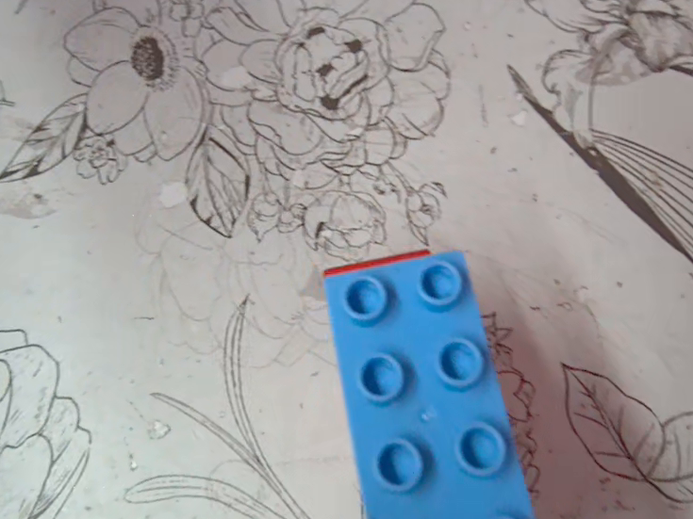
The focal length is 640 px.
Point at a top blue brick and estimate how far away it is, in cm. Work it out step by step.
Pixel: (448, 503)
Edges: (352, 443), (506, 416)
Apparent span = sqrt((506 - 352)**2 + (443 - 416)**2) = 156 px
True span ~ 3.1 cm
Distance from the camera = focal length * true span / apparent span = 640 * 3.1 / 156 = 12.7 cm
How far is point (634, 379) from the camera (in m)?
0.218
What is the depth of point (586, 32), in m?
0.268
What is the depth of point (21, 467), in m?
0.229
